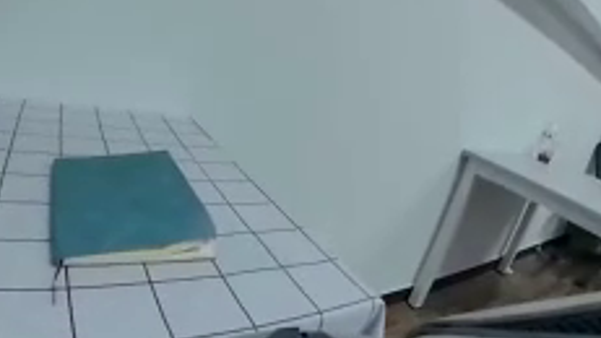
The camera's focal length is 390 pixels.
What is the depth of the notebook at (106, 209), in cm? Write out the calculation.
Physical size ≈ 15.1 cm
Opposite edges: (51, 213), (202, 204)
Size in the image = √((202 - 51)² + (213 - 204)²) = 151 px
Depth = focal length · physical size / size in the image = 390 · 15.1 / 151 = 39.0 cm
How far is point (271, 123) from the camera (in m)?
0.965
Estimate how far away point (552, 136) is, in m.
1.869
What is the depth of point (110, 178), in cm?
42.6
